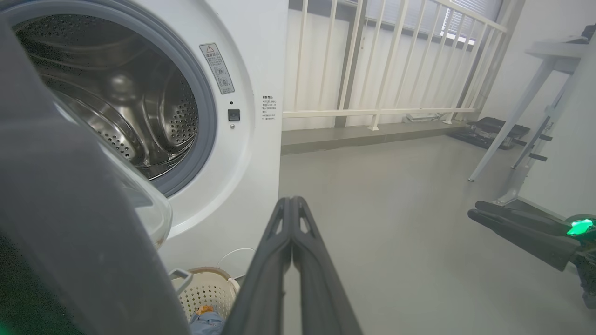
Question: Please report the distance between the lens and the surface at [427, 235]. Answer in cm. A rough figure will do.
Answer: It's about 85 cm away.

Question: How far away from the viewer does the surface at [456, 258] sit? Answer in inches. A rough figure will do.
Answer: Looks like 30 in.

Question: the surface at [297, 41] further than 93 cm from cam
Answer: yes

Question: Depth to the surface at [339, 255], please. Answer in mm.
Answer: Somewhere near 741 mm.

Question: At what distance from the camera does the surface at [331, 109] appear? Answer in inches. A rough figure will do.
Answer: Approximately 64 in.

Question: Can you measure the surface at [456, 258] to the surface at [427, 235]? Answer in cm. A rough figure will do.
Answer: Roughly 12 cm.

